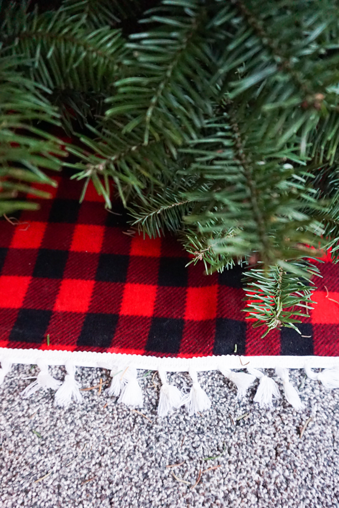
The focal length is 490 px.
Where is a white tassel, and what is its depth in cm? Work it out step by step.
Position in the image: (168, 396)
Edges: (164, 370), (167, 415)
Size in the image = √((167 - 164)² + (415 - 370)²) = 45 px
Actual size ≈ 3.6 cm
Depth = focal length × actual size / size in the image = 490 × 3.6 / 45 = 39.2 cm
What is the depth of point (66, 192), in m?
0.485
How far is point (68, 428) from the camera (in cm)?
38.3
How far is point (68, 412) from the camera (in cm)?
39.0
